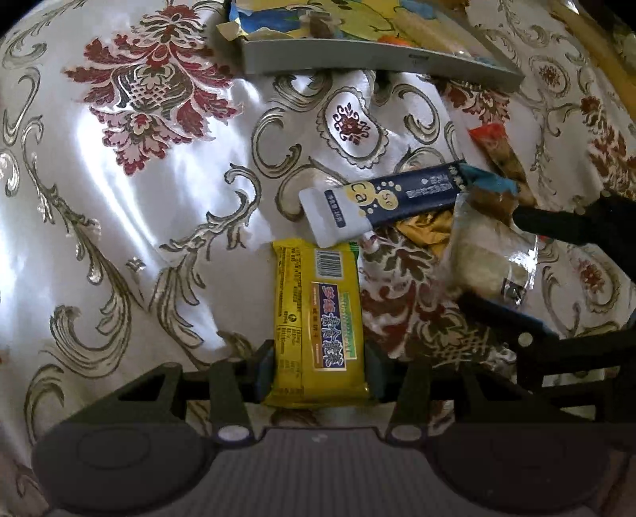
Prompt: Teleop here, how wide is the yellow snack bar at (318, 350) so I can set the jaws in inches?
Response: About 1.9 inches

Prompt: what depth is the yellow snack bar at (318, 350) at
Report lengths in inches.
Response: About 5.8 inches

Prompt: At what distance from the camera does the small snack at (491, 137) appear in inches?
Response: About 10.0 inches

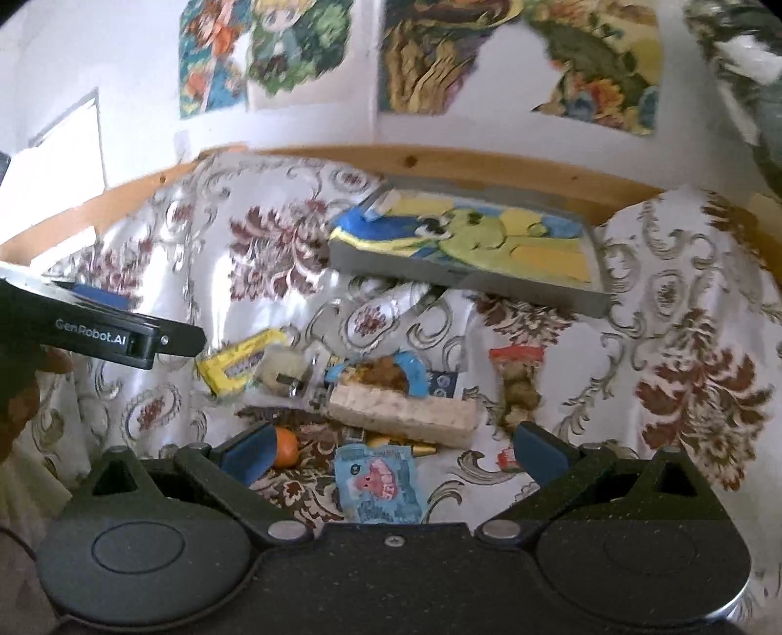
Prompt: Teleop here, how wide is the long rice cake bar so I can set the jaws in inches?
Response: About 1.4 inches

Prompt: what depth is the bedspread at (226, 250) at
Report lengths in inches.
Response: About 17.3 inches

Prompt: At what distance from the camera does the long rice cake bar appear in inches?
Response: About 11.8 inches

